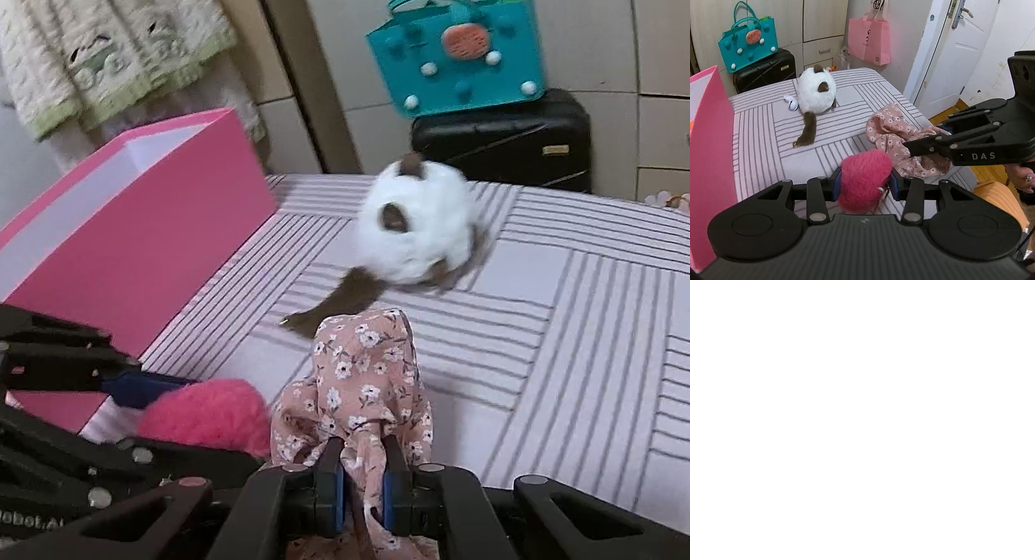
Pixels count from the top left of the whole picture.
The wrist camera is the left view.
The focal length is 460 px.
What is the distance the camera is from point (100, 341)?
0.656ft

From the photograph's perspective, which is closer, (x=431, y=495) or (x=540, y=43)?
(x=431, y=495)

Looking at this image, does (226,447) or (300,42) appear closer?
(226,447)

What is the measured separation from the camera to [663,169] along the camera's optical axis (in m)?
0.910

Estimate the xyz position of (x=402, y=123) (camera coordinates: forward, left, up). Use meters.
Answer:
(1.080, -0.134, 0.381)

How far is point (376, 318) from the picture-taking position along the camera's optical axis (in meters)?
0.149

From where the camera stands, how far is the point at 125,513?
71mm

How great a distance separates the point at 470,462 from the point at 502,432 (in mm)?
22

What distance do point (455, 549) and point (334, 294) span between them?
0.804 ft

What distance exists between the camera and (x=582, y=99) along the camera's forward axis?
893 millimetres

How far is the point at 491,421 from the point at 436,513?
0.447 ft

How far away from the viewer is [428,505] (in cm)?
8.7

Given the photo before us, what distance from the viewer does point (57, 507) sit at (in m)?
0.098

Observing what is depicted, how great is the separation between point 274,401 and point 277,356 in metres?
0.037

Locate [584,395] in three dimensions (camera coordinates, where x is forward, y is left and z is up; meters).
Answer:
(0.204, -0.118, -0.054)

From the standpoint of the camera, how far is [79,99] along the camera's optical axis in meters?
0.845

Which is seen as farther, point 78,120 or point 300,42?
point 300,42
